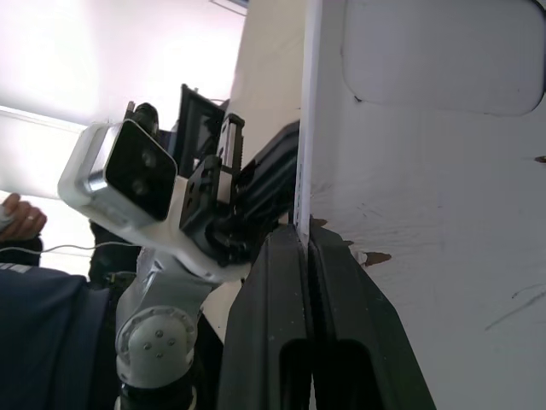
Query: Out of the surface at <451, 252> and the surface at <184, 343>, which one is the farther away?
1: the surface at <184, 343>
2: the surface at <451, 252>
Result: 1
Query: Tell me the distance from the viewpoint to the surface at <375, 69>.
1: 232mm
2: 60mm
3: 118mm
Result: 3
Query: As seen in the photo, which lies farther from the camera: the surface at <194, 254> or the surface at <525, 289>?
1: the surface at <525, 289>
2: the surface at <194, 254>
Result: 2
Query: Determine whether the surface at <346, 206> is positioned at a distance of less than 260mm from the camera.
1: No
2: Yes
Result: 2
Query: Measure the straight-line distance from the surface at <194, 254> to the surface at <375, 69>.
1: 95mm
2: 190mm
3: 134mm
Result: 3
